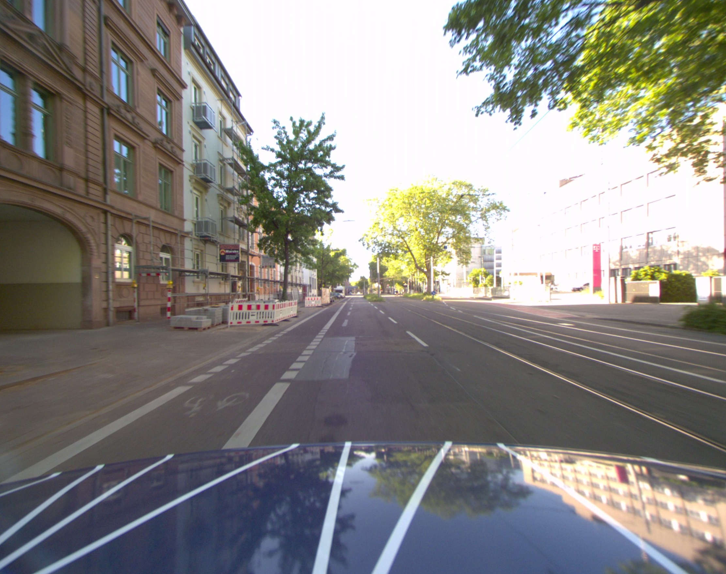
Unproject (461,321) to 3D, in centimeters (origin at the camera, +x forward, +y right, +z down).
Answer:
(1358, 443, 154)

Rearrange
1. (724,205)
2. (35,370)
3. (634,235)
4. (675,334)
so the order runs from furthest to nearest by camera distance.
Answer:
(634,235) > (724,205) > (675,334) > (35,370)

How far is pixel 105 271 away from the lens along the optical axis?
10715mm

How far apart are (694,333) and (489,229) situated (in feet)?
143

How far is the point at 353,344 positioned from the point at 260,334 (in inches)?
200

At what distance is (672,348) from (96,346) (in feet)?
49.2

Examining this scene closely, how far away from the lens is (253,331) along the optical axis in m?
12.2

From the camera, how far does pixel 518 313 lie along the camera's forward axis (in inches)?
663

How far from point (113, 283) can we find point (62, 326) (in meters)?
2.16

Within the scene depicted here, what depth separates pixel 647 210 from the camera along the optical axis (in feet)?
162

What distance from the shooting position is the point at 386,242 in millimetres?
51875

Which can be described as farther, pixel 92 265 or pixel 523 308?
pixel 523 308

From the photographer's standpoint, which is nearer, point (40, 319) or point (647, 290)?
point (40, 319)

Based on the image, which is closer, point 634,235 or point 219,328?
point 219,328

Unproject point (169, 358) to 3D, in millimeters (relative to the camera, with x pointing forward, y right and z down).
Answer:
(7275, -4911, 1814)

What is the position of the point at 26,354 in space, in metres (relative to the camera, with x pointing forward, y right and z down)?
(6.82, -8.21, 1.64)

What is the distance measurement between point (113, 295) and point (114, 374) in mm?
7136

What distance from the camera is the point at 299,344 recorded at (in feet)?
31.3

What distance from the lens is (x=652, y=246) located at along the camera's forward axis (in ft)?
160

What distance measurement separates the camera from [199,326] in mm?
10736

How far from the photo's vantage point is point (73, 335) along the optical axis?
30.9ft

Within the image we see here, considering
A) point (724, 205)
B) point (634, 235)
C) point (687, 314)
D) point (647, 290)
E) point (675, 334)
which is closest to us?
point (675, 334)

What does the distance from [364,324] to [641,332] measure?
31.1ft
